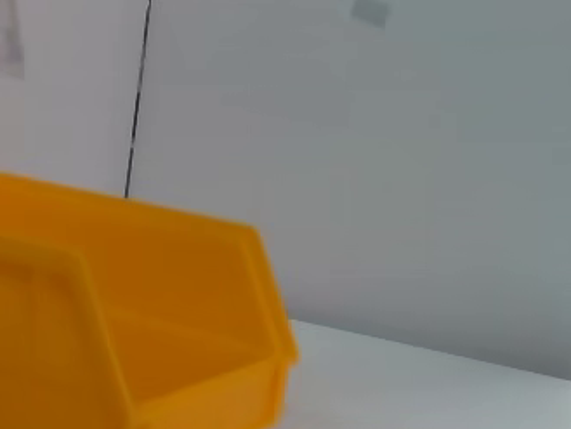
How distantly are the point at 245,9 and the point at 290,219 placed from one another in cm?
18.2

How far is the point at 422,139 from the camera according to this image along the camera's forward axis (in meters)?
0.848

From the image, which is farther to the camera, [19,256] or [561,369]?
[561,369]

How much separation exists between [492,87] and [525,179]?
77mm

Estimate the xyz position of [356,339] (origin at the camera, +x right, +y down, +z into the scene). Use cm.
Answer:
(5.6, 9.7, 82.9)

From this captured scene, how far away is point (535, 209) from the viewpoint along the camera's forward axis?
0.825 m

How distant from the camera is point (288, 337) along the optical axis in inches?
21.23

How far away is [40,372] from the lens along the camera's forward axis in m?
0.448

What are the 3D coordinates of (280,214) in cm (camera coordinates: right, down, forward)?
(-0.4, 0.0, 89.2)

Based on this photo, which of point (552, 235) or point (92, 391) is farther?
point (552, 235)

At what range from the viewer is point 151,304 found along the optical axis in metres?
0.568

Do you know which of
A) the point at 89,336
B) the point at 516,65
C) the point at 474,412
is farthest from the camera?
the point at 516,65

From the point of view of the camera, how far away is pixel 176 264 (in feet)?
1.839

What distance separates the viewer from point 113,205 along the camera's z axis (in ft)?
1.901

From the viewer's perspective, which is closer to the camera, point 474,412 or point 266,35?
point 474,412

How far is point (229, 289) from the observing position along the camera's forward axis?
0.545 m

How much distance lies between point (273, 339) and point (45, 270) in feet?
0.457

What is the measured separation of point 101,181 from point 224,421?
44.7 cm

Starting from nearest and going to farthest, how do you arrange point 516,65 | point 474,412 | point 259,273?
point 259,273 < point 474,412 < point 516,65

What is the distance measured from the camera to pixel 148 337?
568 millimetres

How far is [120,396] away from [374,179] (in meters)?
0.470

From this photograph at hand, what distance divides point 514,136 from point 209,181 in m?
0.263

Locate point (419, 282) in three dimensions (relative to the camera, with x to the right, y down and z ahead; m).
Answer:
(0.108, 0.055, 0.857)
